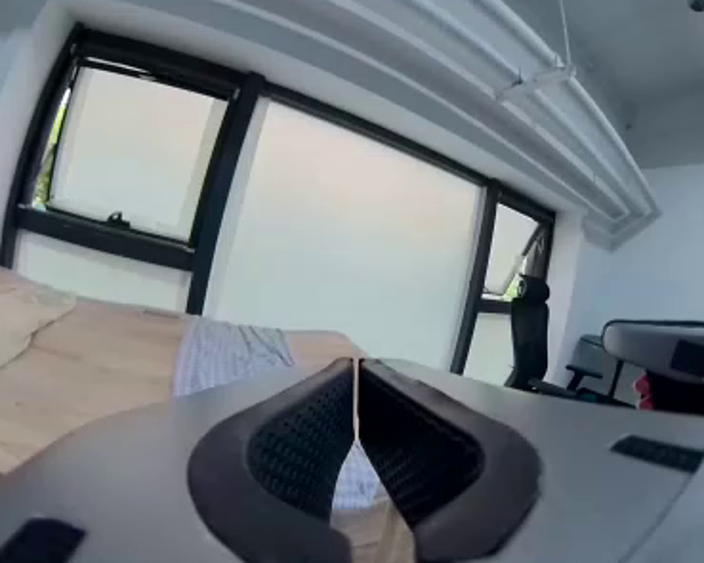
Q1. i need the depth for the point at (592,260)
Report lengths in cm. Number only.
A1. 229.4

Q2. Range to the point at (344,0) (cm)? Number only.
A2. 77.1

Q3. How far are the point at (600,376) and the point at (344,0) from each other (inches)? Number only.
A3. 97.7

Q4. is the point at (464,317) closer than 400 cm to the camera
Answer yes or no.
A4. Yes

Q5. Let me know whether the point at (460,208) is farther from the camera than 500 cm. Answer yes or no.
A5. No

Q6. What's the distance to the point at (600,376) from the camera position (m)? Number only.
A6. 1.530

